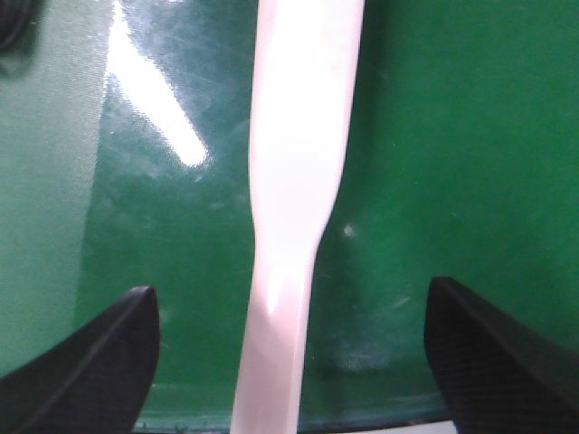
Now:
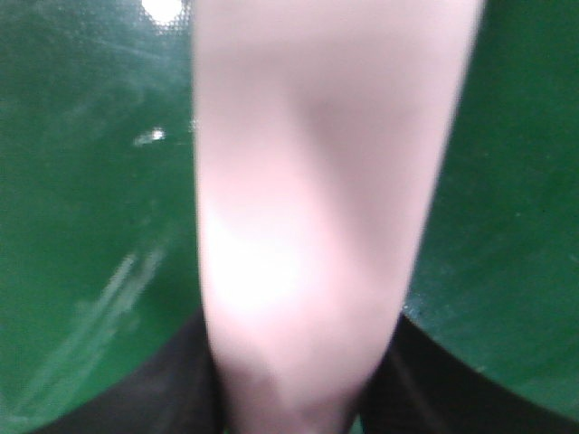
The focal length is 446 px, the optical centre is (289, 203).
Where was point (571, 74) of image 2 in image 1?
[434, 108]
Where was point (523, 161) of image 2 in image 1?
[415, 158]
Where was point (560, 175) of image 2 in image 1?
[438, 168]
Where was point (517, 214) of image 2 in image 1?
[417, 193]
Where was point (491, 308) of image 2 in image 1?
[409, 262]
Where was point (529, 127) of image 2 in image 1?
[416, 138]
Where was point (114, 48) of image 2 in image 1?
[187, 85]
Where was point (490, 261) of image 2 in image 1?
[404, 225]
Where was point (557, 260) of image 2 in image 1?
[446, 226]
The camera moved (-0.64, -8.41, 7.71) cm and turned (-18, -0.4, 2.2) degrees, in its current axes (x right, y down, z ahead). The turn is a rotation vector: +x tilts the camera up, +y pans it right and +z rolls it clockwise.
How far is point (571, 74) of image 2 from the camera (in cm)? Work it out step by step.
Match in image 1: (434, 108)
Lens distortion: small
With the camera's turn undone = (434, 108) rotated by (18, 0.4, -2.2) degrees = (450, -62)
Shift in y = -62 - 74 = -136 px
Pixels from centre = -62 - 203 = -265 px
Depth = (focal length * move down - pixels from centre * move ahead) / shift = (446 * (-8.41) - (-265) * 7.71) / (-136) = (-3750.86 - (-2043.15)) / (-136) = -1707.71 / (-136) = 12.6 cm
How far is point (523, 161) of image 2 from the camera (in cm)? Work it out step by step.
Match in image 1: (415, 158)
Lens distortion: small
With the camera's turn undone = (415, 158) rotated by (18, 0.4, -2.2) degrees = (425, 1)
Shift in y = 1 - 161 = -160 px
Pixels from centre = 1 - 203 = -202 px
Depth = (focal length * move down - pixels from centre * move ahead) / shift = (446 * (-8.41) - (-202) * 7.71) / (-160) = (-3750.86 - (-1557.42)) / (-160) = -2193.44 / (-160) = 13.7 cm
